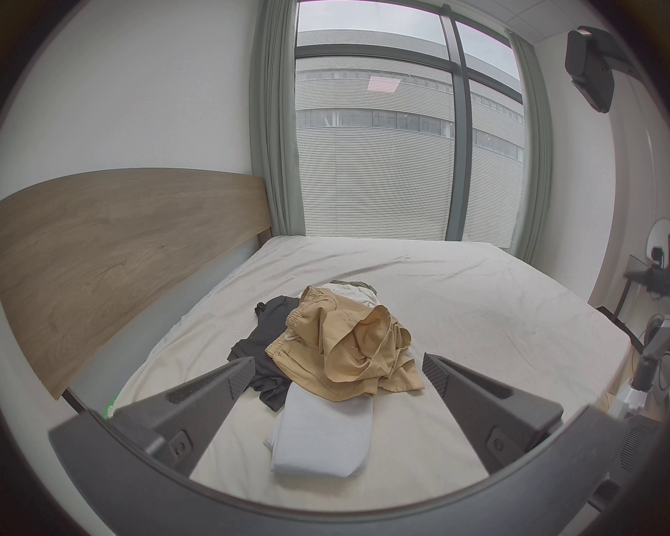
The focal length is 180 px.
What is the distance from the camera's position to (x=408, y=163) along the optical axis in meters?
1.330

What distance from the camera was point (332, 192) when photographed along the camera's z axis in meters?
1.437

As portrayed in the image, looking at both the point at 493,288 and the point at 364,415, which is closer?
the point at 364,415

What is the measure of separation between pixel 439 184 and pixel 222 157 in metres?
1.662

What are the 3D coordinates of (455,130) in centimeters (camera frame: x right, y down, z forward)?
(107.2, -122.6, 117.7)

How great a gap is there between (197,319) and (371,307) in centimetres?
52.6

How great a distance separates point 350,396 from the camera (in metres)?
0.280

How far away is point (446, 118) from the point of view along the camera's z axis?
1.138m

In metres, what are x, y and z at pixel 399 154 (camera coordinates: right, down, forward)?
(0.539, -0.941, 1.305)

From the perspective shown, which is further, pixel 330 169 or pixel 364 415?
pixel 330 169

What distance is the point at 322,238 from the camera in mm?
1344

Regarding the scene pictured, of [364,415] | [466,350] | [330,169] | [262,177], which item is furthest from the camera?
[330,169]

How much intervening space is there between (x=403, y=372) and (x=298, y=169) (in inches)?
53.69

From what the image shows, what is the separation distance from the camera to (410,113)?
1.154m

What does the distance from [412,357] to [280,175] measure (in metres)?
1.347

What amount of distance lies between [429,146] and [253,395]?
6.188 ft

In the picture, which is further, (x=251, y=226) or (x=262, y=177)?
(x=262, y=177)

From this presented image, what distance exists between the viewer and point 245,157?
108.2cm

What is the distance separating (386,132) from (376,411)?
1.709 m

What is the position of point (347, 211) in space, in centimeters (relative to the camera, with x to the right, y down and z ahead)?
(10.4, -48.2, 149.6)

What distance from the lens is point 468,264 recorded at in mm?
896

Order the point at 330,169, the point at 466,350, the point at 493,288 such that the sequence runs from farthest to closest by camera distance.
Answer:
the point at 330,169 → the point at 493,288 → the point at 466,350

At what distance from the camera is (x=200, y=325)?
1.456 feet
